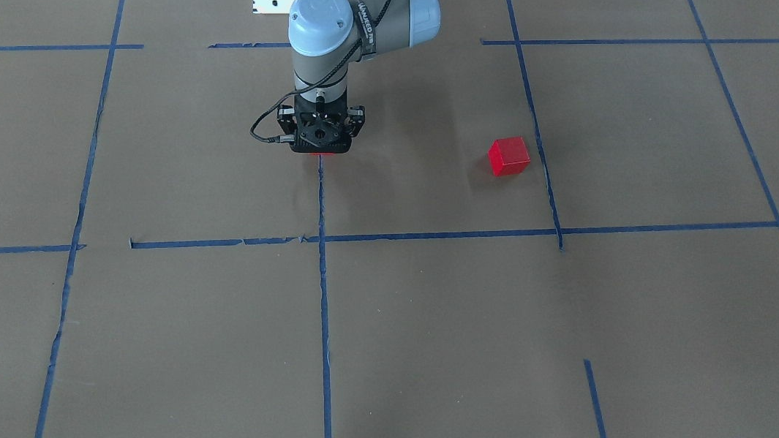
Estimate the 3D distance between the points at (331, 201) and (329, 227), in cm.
4.5
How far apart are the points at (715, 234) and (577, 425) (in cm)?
42.2
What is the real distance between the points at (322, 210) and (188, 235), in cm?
22.3
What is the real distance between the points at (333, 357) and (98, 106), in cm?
61.3
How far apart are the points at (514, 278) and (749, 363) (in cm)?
37.4
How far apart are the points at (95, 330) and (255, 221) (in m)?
0.286
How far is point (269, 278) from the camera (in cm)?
80.8
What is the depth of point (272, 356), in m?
0.757
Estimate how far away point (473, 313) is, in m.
0.798
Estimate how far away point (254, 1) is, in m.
1.028
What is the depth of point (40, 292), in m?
0.782
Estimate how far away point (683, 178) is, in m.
0.911
